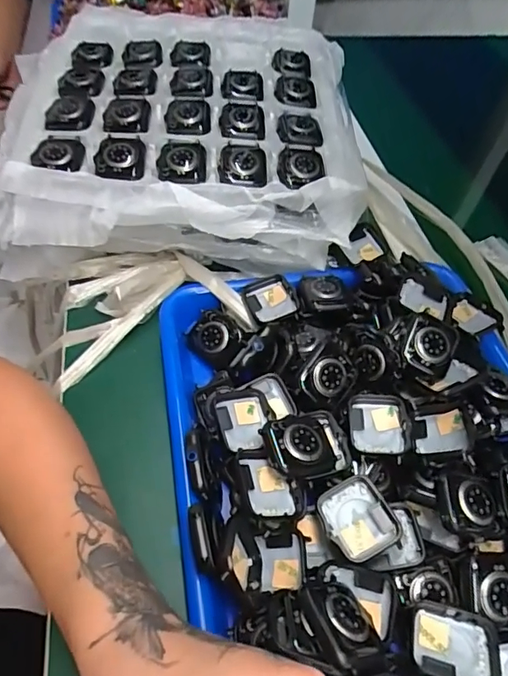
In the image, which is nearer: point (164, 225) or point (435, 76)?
point (164, 225)

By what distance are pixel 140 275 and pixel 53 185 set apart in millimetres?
91

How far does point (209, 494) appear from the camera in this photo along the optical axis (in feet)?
0.928

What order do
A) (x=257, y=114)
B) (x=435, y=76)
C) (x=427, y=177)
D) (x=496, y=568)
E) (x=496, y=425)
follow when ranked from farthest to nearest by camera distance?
(x=427, y=177), (x=435, y=76), (x=257, y=114), (x=496, y=425), (x=496, y=568)

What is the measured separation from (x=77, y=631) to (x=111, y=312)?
258mm

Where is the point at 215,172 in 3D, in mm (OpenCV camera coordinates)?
(-31, -132, 393)

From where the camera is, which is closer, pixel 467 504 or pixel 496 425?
pixel 467 504

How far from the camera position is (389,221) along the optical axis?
0.499m

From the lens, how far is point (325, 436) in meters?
0.308

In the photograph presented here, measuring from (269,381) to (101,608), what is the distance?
0.177 meters

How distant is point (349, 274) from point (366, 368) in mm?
105

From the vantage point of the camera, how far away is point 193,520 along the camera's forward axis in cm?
25.5

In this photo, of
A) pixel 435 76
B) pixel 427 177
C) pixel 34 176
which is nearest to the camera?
pixel 34 176

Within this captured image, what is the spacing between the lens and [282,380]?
1.093 feet

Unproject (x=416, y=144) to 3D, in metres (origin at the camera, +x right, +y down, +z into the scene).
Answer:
(0.318, -0.380, 0.980)

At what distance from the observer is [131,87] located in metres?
0.441

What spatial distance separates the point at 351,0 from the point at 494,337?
122.3 cm

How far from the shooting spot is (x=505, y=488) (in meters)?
0.286

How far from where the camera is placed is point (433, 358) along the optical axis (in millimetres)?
330

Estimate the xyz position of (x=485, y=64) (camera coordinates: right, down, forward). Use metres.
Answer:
(0.395, -0.468, 0.860)

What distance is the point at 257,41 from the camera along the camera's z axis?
0.518 meters

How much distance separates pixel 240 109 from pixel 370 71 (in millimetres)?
526

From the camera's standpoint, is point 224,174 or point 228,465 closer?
point 228,465
